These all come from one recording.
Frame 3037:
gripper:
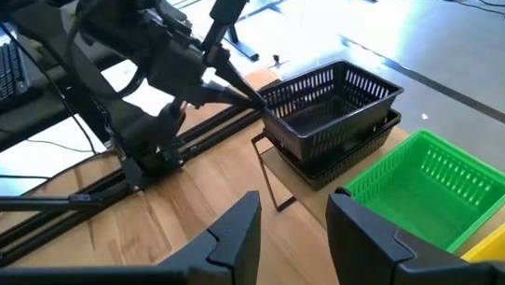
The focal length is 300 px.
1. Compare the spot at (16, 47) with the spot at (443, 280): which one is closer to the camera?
the spot at (443, 280)
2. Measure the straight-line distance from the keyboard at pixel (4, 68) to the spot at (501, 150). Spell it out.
two hundred twenty-nine centimetres
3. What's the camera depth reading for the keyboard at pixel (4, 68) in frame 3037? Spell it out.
one hundred three centimetres
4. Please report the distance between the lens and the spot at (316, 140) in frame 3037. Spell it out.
thirty-seven centimetres
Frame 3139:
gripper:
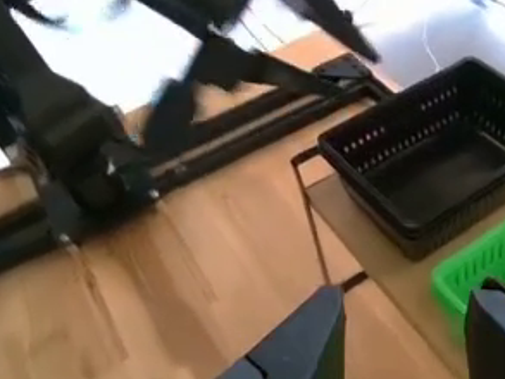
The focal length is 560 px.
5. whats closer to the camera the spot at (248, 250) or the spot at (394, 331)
the spot at (394, 331)
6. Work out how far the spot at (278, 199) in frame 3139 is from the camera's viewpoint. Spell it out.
sixty-seven centimetres
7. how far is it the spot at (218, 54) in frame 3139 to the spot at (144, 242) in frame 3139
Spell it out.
thirty-eight centimetres
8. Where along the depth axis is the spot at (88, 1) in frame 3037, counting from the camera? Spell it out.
thirty centimetres
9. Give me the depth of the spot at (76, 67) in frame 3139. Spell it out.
ninety-four centimetres
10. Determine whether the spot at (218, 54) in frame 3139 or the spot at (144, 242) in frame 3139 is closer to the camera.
the spot at (218, 54) in frame 3139
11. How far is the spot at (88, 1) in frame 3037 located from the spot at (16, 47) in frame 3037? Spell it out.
one hundred eight centimetres
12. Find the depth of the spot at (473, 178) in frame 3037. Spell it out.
thirty-two centimetres
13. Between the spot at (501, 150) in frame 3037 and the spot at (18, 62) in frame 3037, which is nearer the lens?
the spot at (18, 62) in frame 3037
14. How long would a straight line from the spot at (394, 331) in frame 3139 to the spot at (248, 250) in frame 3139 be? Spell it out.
nineteen centimetres
